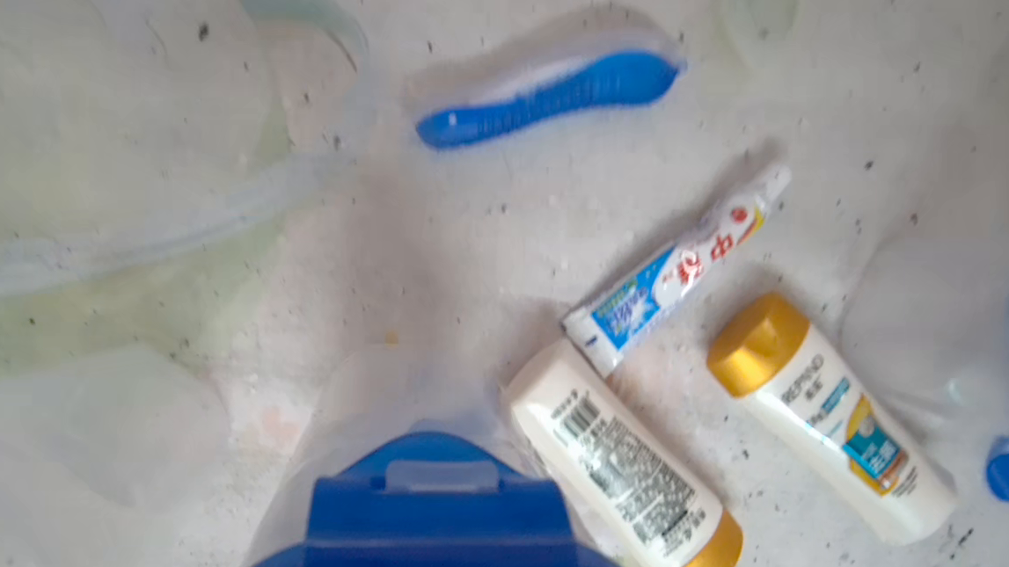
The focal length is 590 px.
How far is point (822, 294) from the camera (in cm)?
26.6
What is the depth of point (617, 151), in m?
0.251
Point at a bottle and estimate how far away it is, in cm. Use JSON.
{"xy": [604, 456], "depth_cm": 23.8}
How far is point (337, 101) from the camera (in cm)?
23.9
